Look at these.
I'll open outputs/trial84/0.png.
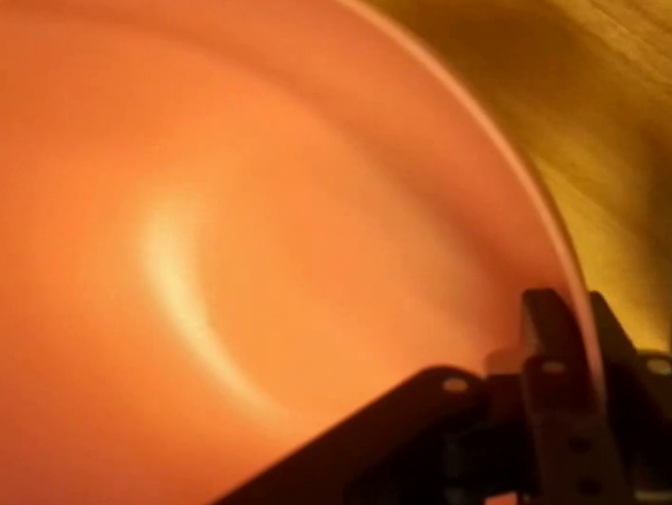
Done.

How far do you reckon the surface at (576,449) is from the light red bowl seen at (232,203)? 13.8 cm
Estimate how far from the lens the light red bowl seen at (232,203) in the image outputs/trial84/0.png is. 20.8 cm
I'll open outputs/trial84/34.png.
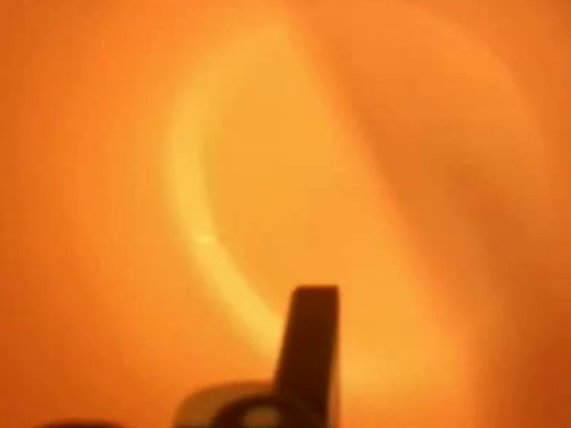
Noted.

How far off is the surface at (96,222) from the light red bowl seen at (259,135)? 4.8 cm
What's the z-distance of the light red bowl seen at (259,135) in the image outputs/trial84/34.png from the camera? 27.9 cm
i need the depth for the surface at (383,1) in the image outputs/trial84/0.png 25.6 cm
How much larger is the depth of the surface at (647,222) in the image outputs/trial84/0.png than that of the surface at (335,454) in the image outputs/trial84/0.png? 15.2 cm
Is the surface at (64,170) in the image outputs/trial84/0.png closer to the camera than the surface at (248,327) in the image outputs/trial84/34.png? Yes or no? Yes
